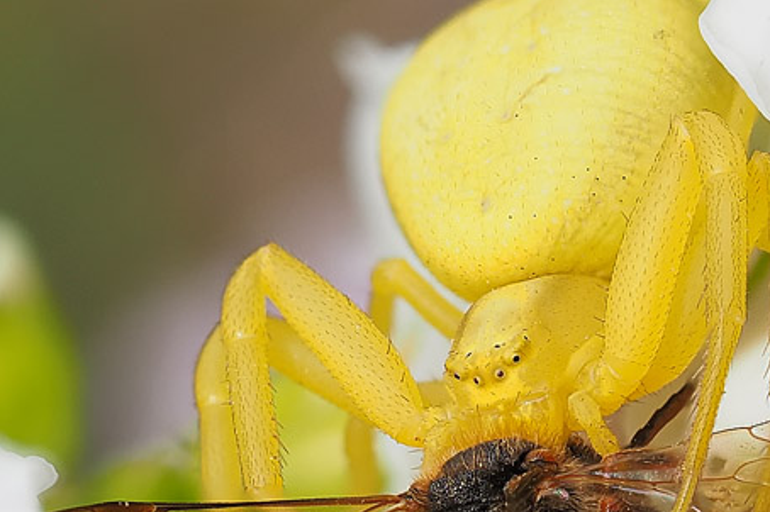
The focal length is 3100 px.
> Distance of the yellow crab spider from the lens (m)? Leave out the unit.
0.050
